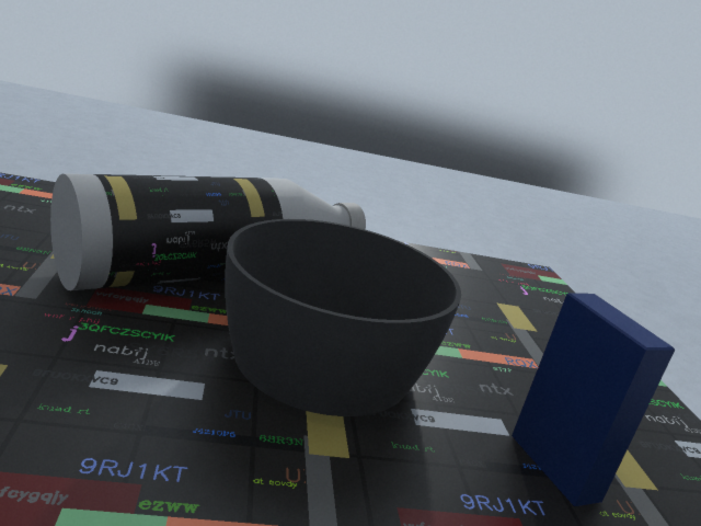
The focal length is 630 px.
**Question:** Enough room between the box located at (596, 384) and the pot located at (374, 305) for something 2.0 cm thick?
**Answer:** yes

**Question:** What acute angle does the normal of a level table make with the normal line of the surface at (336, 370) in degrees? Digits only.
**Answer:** 78

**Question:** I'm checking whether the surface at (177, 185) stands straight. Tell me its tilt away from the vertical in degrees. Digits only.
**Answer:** 76

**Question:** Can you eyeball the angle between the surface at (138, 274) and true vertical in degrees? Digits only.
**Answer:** 28

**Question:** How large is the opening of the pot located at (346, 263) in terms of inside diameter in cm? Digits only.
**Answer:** 11.5

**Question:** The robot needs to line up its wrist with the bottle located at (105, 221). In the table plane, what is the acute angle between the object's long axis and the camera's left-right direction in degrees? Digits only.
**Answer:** 37

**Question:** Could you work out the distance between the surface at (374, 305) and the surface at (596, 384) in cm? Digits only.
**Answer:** 14.5

